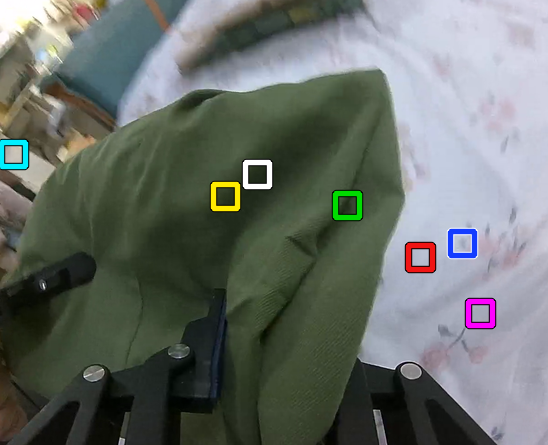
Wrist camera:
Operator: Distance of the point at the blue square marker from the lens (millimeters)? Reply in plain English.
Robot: The depth is 156 mm.
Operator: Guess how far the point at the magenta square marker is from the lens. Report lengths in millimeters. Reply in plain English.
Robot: Around 132 mm.
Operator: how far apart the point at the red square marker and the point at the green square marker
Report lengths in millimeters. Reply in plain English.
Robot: Somewhere around 107 mm.
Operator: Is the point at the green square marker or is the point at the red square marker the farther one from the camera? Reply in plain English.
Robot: That's the point at the red square marker.
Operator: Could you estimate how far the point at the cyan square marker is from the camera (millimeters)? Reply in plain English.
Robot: Depth: 1531 mm.
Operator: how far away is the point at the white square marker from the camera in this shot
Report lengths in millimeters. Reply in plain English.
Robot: It's roughly 100 mm from the lens.
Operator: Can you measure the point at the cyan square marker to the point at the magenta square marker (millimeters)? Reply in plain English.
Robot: Just about 2734 mm.
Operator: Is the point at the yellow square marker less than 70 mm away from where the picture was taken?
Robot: No.
